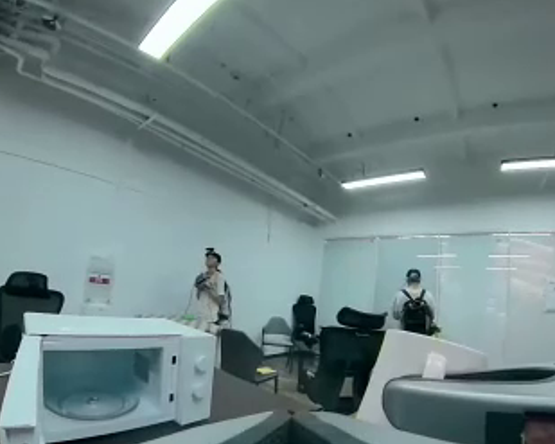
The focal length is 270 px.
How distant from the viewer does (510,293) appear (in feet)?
10.249

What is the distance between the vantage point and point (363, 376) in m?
1.620

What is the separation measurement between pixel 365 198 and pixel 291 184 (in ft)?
4.907

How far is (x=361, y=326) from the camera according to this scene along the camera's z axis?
1647 mm

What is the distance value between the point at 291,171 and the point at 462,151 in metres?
2.808

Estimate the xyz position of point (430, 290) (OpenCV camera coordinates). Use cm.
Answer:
(244.4, 101.6, 387.3)

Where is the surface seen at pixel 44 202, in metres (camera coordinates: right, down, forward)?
(-2.214, -0.285, 2.195)

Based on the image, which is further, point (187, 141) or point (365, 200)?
point (365, 200)

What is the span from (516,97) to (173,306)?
192.49 inches

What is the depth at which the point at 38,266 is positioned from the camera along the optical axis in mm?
2065

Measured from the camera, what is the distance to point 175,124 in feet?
9.007

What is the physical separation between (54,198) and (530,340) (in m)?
6.055

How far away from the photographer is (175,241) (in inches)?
126.24

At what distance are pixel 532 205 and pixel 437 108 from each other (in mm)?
2133

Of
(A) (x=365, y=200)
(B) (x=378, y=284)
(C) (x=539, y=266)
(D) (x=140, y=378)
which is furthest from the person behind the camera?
(A) (x=365, y=200)

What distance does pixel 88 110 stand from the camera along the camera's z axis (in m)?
2.608

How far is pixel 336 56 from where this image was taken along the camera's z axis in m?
2.915

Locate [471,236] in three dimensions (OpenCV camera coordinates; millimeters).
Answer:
(3048, 115, 3754)

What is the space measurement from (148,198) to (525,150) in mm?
5322

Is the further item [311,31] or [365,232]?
[365,232]

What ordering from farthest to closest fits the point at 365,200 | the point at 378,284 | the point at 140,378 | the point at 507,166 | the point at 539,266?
the point at 365,200
the point at 378,284
the point at 539,266
the point at 507,166
the point at 140,378

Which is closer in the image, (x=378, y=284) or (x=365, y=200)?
(x=378, y=284)

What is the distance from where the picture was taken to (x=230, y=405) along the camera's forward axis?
0.746 metres
